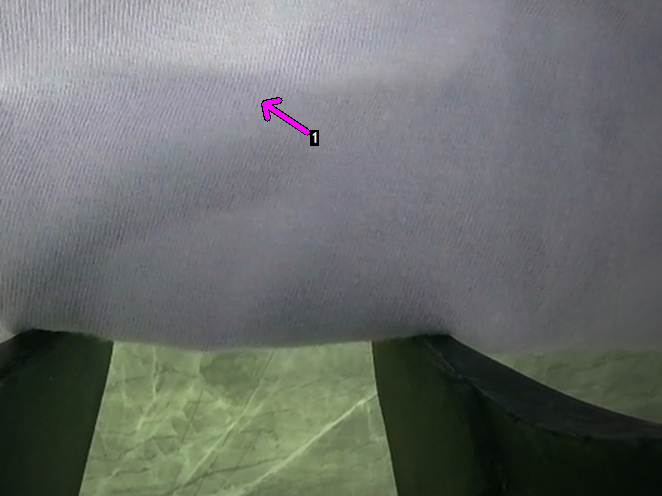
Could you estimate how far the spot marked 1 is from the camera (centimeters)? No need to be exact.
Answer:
11 cm
